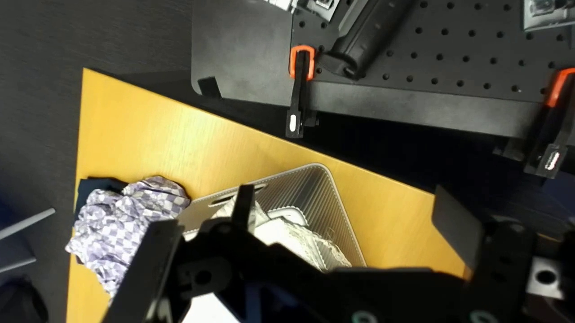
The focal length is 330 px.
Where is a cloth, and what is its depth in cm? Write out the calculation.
Pixel: (117, 216)
Edges: (85, 265), (158, 175)
Apparent span = √((158 − 85)² + (265 − 175)²) = 116 px
Physical span ≈ 20.1 cm
Depth = focal length × physical span / apparent span = 330 × 20.1 / 116 = 57.2 cm
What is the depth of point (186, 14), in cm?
130.5
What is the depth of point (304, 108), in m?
0.394
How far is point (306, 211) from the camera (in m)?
0.406
